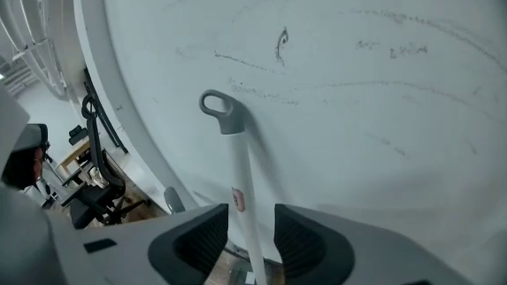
the handle located at 231,120 actual length (millimeters) = 48
